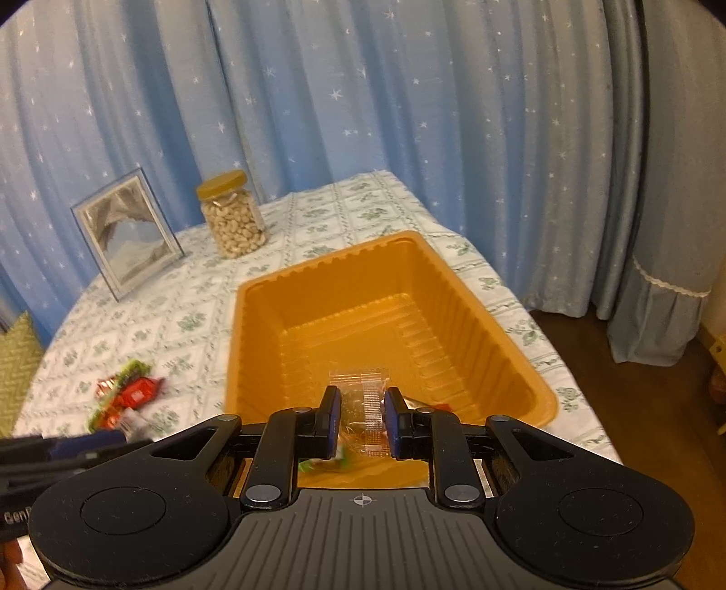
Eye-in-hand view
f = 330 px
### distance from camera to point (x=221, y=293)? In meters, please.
~0.475 m

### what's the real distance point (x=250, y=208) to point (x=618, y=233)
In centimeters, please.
~117.9 cm

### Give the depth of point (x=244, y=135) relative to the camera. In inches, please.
~27.5 in

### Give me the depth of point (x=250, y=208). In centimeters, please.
~53.9 cm

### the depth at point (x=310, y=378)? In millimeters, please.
~321 mm

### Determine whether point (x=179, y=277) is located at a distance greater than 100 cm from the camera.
Nope

